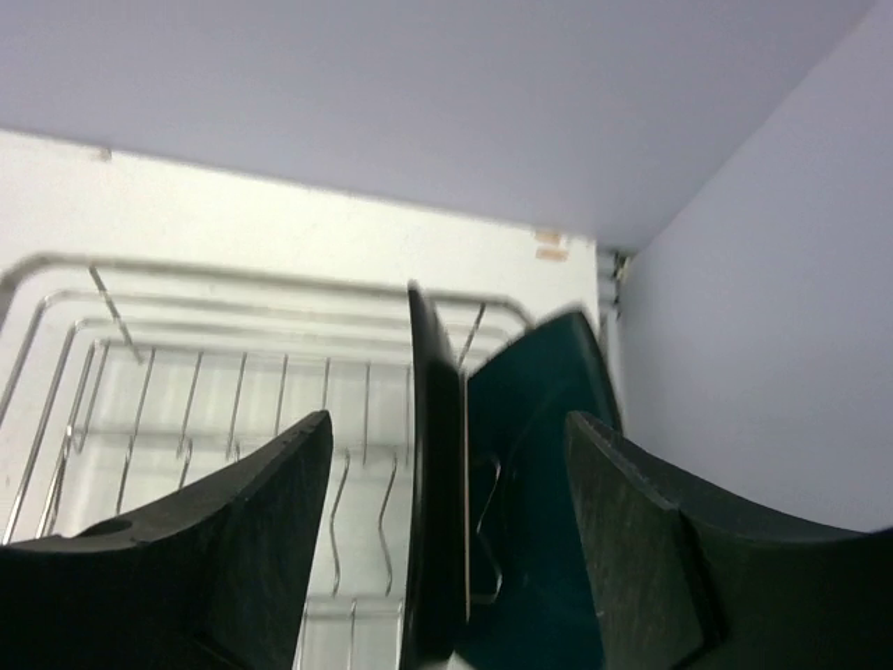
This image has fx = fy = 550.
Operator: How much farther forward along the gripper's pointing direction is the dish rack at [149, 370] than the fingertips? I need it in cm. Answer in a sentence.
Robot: Only counting the approach direction, the dish rack at [149, 370] is forward of the fingertip plane by 16.7 centimetres.
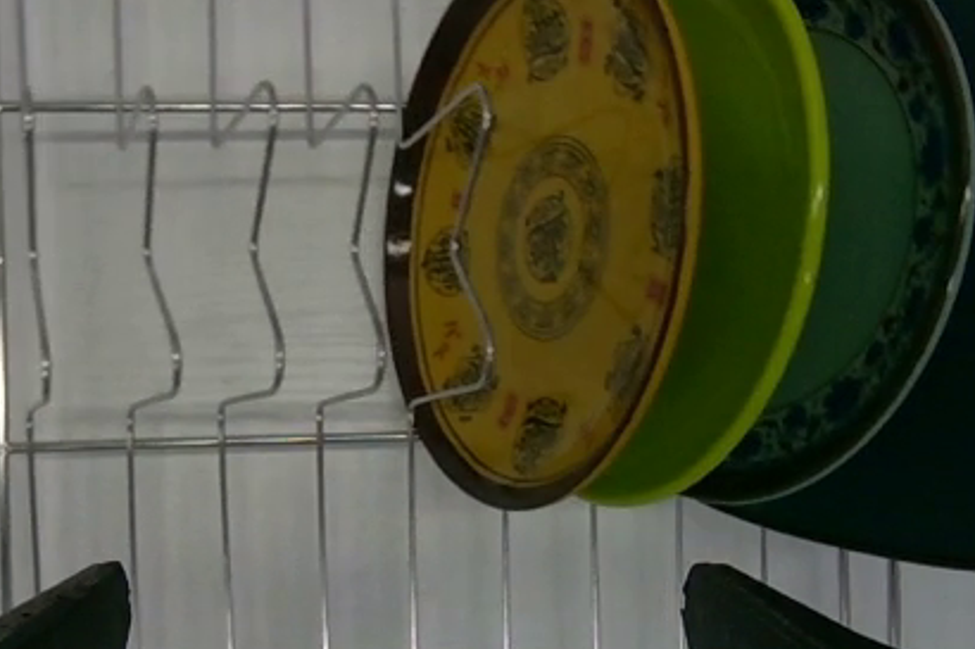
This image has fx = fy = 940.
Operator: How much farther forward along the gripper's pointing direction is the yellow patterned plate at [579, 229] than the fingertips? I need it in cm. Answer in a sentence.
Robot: Only counting the approach direction, the yellow patterned plate at [579, 229] is forward of the fingertip plane by 11.9 centimetres.
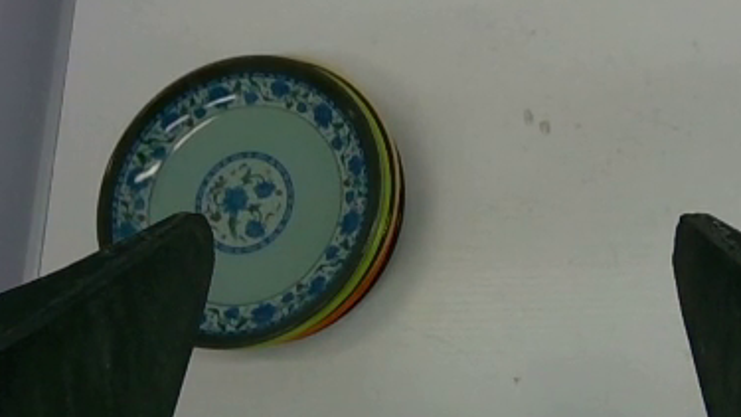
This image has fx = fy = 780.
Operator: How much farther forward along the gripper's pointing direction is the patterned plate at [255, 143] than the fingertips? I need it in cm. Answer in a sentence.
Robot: Only counting the approach direction, the patterned plate at [255, 143] is forward of the fingertip plane by 17.5 centimetres.
